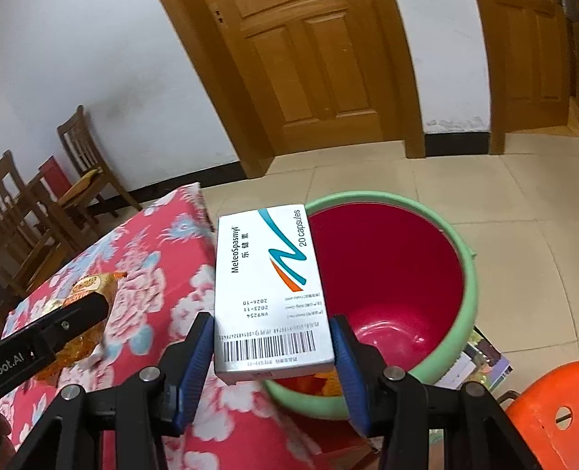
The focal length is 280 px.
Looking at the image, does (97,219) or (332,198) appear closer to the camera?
(332,198)

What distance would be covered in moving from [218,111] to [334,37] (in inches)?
27.85

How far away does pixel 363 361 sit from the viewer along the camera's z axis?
0.279ft

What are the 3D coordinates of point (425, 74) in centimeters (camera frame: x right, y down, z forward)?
(59.2, -68.9, 96.6)

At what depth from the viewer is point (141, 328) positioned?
25.7 cm

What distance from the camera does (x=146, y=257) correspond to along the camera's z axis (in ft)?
1.16

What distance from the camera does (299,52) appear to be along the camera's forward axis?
122.1 centimetres

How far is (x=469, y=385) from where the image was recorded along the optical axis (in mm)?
65

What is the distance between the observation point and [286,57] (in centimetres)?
125.5

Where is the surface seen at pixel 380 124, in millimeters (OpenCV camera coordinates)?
(495, -598, 1397)

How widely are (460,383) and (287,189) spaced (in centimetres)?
120.6

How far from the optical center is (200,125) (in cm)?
144.2

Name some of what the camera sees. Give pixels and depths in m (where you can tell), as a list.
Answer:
- orange plastic stool [574,426]
- white medicine box [271,284]: 0.126 m

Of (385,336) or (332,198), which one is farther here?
(385,336)

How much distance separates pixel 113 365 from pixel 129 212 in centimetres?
204.4

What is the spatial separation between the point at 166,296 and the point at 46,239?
3.913 feet

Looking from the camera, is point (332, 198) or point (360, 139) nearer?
point (332, 198)

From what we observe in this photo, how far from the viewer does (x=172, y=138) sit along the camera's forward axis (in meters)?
1.53
